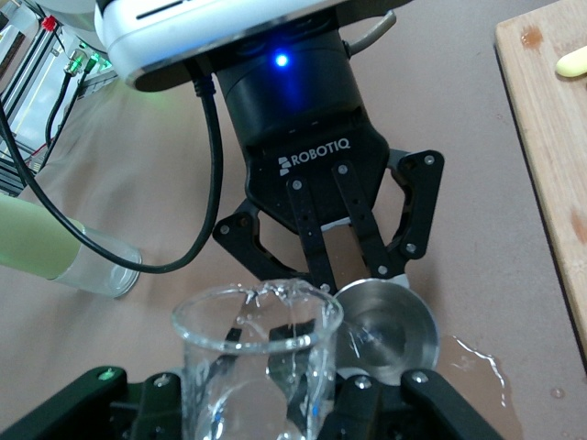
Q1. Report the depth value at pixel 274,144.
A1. Approximately 0.175 meters.

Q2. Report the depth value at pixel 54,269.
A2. Approximately 0.384 meters.

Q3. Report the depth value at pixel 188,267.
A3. Approximately 0.416 meters.

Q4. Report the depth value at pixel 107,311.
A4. Approximately 0.455 meters.

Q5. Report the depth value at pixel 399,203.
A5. Approximately 0.318 meters.

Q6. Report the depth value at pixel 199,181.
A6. Approximately 0.475 meters.

